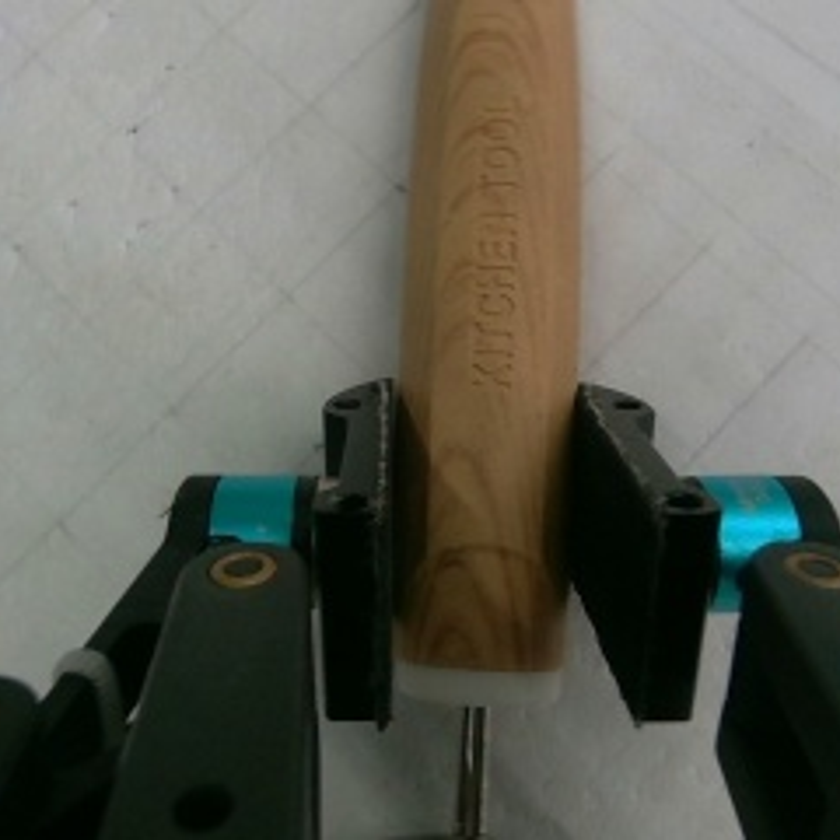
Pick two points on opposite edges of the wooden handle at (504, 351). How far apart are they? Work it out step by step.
True size ≈ 2.0 cm
Edges: (405, 347), (576, 354)
Size in the image = sqrt((576 - 405)^2 + (354 - 347)^2) = 171 px
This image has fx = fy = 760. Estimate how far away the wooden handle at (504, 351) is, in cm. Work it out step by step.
Depth = focal length * true size / size in the image = 760 * 2.0 / 171 = 8.9 cm
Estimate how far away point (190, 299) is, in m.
0.115
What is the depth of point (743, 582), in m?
0.070
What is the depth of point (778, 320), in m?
0.109
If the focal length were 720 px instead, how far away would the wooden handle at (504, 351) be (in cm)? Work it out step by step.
Depth = focal length * true size / size in the image = 720 * 2.0 / 171 = 8.4 cm
